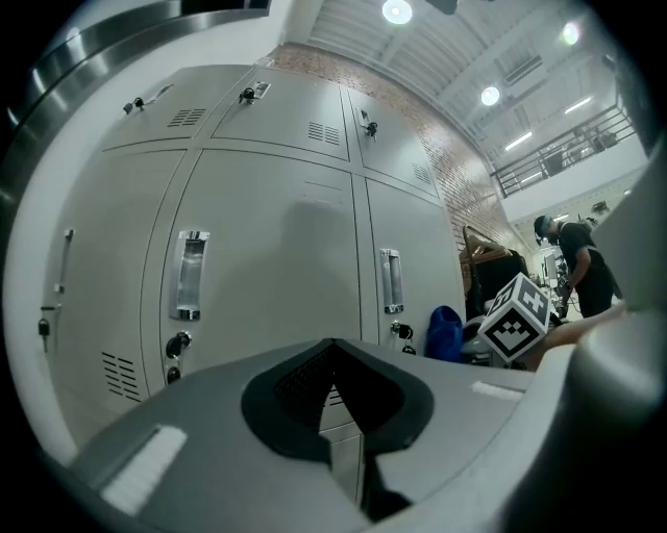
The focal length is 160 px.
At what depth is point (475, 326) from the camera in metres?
0.21

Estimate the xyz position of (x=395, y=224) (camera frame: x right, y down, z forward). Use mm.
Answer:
(117, -78, 286)

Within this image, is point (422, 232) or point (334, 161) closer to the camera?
point (334, 161)

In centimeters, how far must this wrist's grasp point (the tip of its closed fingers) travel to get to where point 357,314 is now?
11.2

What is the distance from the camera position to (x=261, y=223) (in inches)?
7.64

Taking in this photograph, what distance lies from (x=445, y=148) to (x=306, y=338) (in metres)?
3.58

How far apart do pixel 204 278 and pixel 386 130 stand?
570mm

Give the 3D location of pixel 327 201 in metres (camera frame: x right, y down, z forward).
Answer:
(-0.010, -0.101, 0.239)

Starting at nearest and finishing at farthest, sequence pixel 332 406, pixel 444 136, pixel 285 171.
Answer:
1. pixel 332 406
2. pixel 285 171
3. pixel 444 136

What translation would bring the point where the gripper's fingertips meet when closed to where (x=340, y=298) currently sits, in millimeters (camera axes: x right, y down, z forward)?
(0, -8, 103)

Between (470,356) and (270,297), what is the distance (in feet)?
1.02

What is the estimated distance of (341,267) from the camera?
0.734 ft

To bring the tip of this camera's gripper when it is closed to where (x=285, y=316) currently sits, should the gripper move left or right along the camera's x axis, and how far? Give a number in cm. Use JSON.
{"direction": "left", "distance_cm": 6.8}

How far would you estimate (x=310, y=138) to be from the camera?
0.846 feet

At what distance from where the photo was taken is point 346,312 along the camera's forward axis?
0.695 feet

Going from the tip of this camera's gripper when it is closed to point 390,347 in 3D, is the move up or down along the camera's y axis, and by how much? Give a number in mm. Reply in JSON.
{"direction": "down", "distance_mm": 78}

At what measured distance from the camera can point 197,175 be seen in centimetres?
16.9

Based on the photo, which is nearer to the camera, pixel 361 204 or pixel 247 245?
pixel 247 245

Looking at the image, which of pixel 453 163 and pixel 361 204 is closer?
pixel 361 204

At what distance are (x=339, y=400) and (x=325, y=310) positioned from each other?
0.13 meters

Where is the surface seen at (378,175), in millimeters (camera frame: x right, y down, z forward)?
(95, -192, 303)

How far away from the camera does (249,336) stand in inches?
6.36

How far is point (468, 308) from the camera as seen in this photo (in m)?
0.77

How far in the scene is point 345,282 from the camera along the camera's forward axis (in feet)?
0.72

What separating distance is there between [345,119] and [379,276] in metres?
0.40

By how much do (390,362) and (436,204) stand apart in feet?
1.46

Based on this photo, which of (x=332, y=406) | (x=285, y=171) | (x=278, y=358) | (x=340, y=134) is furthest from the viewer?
(x=340, y=134)
